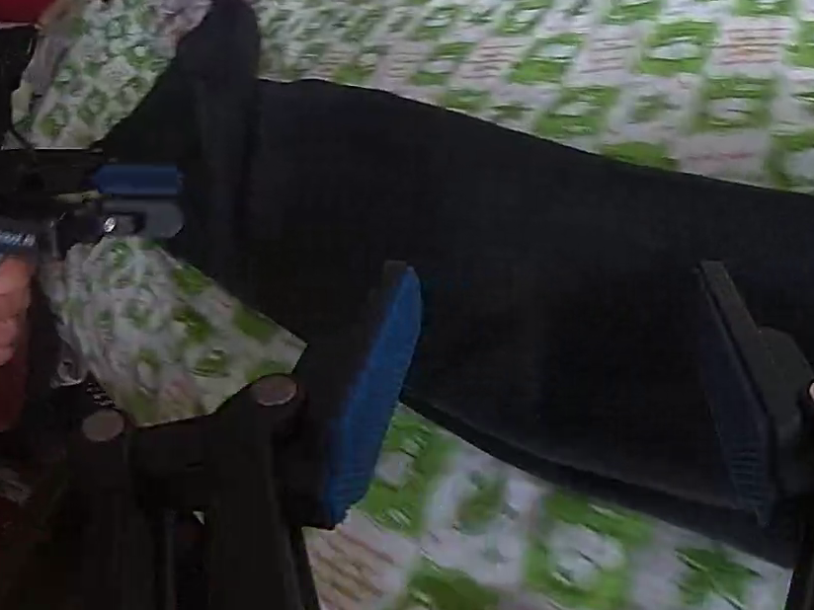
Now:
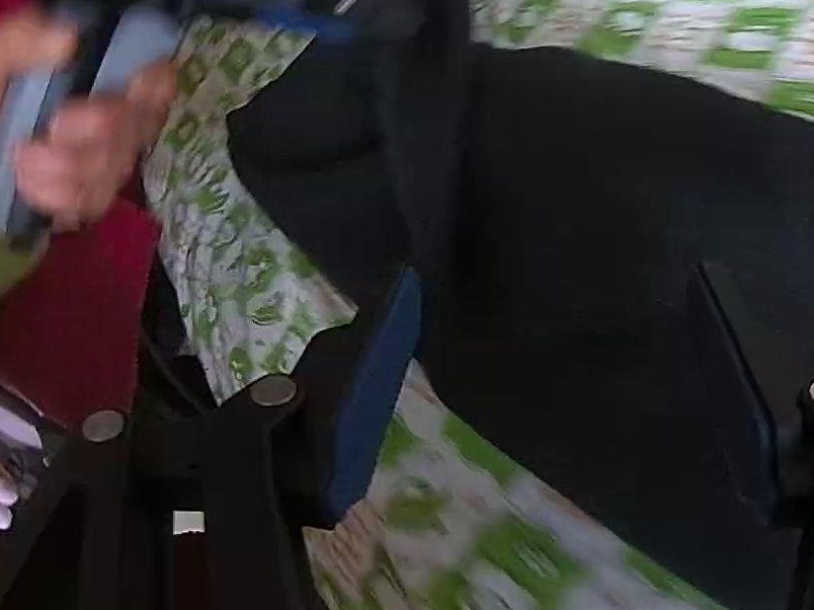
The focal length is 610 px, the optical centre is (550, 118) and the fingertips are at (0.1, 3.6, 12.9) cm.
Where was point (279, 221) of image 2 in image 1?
[159, 241]
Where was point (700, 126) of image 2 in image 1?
[387, 126]
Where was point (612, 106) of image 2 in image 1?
[336, 112]
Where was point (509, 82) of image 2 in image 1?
[278, 104]
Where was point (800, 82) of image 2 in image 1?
[463, 89]
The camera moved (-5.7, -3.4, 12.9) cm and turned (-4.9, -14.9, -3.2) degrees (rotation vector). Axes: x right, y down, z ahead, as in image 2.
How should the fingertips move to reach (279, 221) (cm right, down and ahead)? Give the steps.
Match in image 1: (159, 241)
Lens distortion: too large to triangulate
Depth by eye ≈ 31.3 cm
Right of the camera ≈ -15.1 cm
Down from the camera ≈ 5.8 cm
From the fingertips = (right, down, depth) − fingertips = (-15.1, 5.8, 31.3) − (0.1, 3.6, 12.9) = (-15.2, 2.2, 18.4) cm
Between the fingers? no
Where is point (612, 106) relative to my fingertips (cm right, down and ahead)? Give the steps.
Match in image 1: (336, 112)
Lens distortion: too large to triangulate
Depth by eye ≈ 23.3 cm
Right of the camera = (x − centre x) × depth / focal length = (612 − 550) × 23.3 / 610 = 2.4 cm
Down from the camera = (y − centre y) × depth / focal length = (106 − 118) × 23.3 / 610 = -0.5 cm
From the fingertips = (right, down, depth) − fingertips = (2.4, -0.5, 23.3) − (0.1, 3.6, 12.9) = (2.3, -4.1, 10.4) cm
Between the fingers? no
